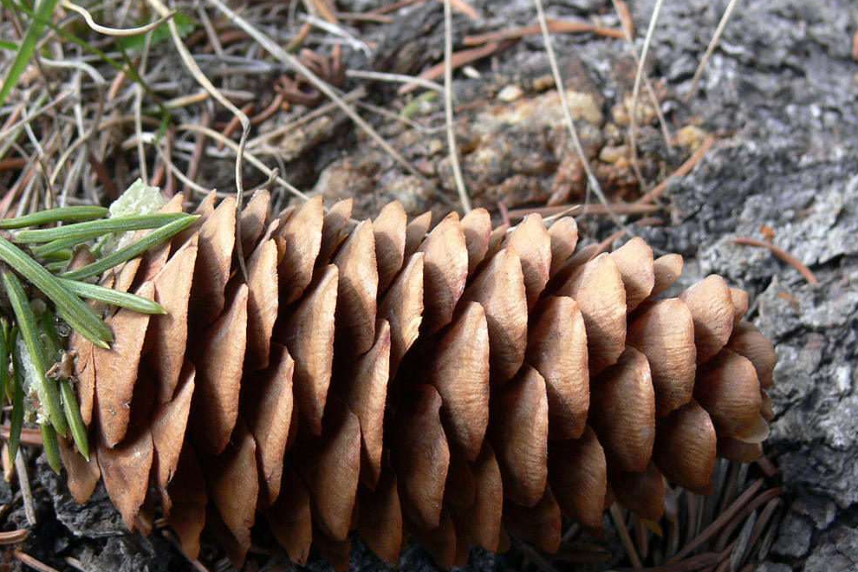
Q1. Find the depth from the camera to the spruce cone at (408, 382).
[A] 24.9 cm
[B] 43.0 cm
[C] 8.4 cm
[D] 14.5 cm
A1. C

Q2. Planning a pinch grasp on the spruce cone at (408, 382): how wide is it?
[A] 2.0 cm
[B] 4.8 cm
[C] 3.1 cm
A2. C

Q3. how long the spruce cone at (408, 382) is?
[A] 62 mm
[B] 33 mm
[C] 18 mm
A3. A

